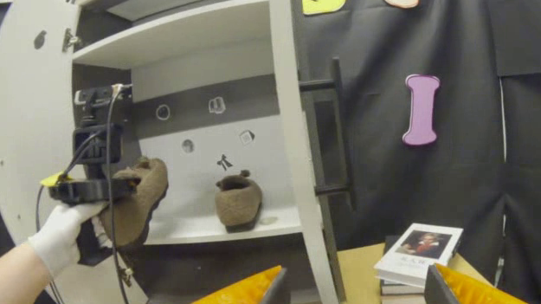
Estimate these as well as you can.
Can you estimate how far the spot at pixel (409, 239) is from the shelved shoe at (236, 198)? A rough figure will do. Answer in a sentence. The shelved shoe at (236, 198) and the spot at pixel (409, 239) sit about 51 cm from each other.
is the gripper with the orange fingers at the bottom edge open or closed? it's open
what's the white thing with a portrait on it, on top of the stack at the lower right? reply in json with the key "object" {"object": "book"}
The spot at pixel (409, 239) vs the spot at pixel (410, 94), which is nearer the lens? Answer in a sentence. In this photo, of the spot at pixel (409, 239) and the spot at pixel (410, 94), the one closer to the camera is the spot at pixel (409, 239).
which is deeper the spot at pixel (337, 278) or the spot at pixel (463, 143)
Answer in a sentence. Between the spot at pixel (337, 278) and the spot at pixel (463, 143), the more distant from the lens is the spot at pixel (463, 143).
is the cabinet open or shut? it's open
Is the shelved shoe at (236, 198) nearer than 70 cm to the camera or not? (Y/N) Y.
